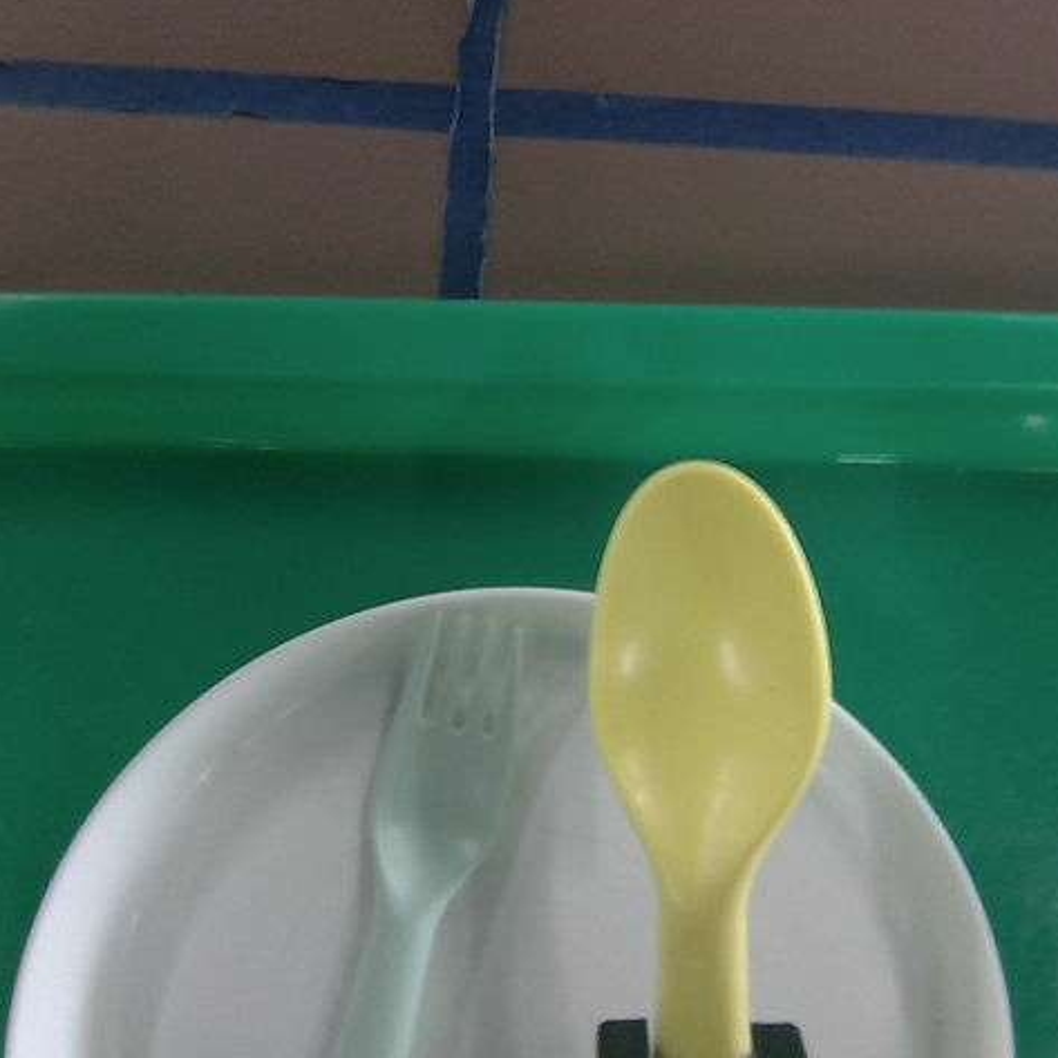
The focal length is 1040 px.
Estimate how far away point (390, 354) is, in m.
0.184
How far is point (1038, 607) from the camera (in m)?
0.215
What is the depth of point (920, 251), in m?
0.218
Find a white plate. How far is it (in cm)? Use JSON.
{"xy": [195, 922], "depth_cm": 20.5}
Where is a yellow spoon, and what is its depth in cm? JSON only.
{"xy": [707, 622], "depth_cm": 16.8}
